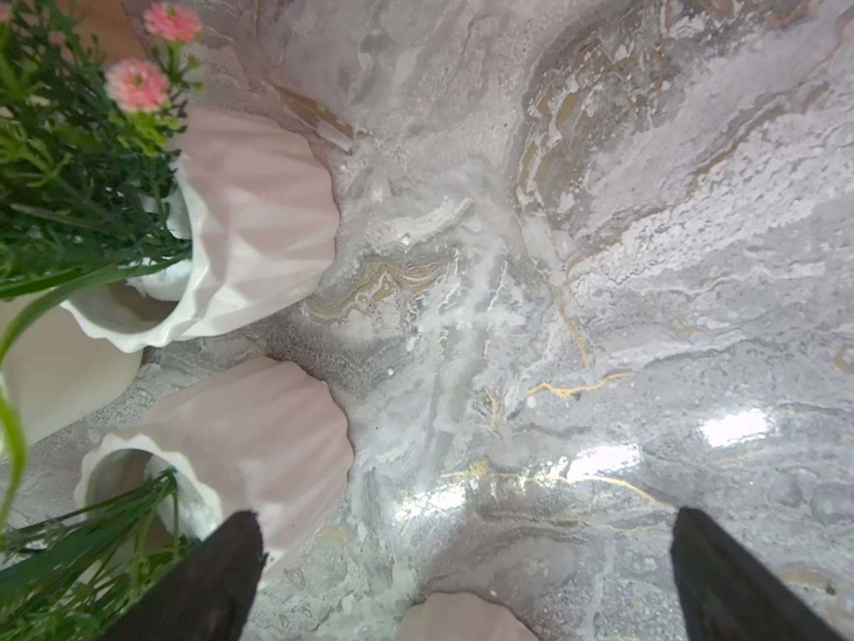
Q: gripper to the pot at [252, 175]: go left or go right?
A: left
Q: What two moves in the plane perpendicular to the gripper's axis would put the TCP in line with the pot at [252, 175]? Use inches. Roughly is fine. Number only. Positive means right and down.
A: -3, -2
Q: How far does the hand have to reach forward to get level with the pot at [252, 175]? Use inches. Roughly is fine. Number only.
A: 4
